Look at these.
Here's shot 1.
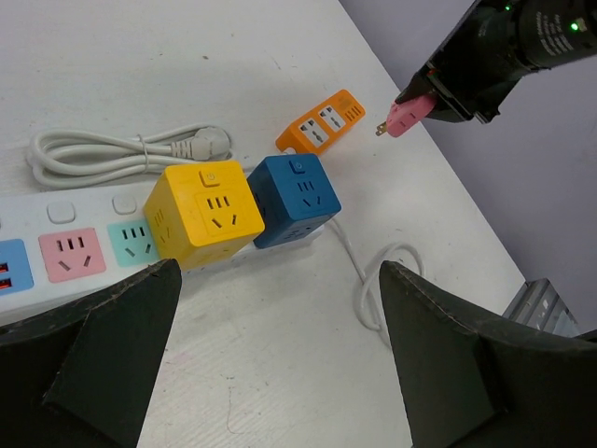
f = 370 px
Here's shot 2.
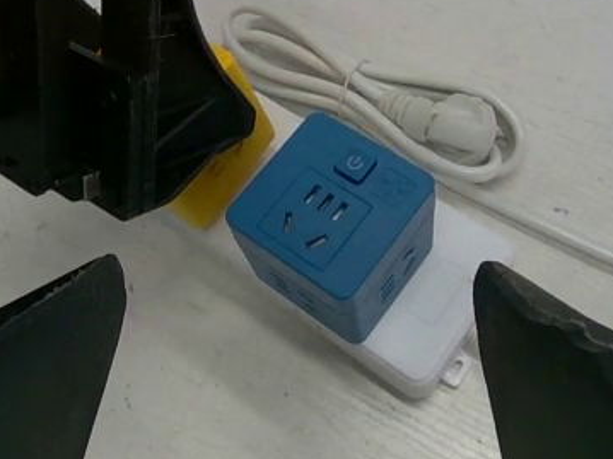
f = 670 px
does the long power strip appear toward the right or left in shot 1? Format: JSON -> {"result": "left"}
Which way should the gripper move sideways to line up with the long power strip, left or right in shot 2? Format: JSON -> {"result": "right"}
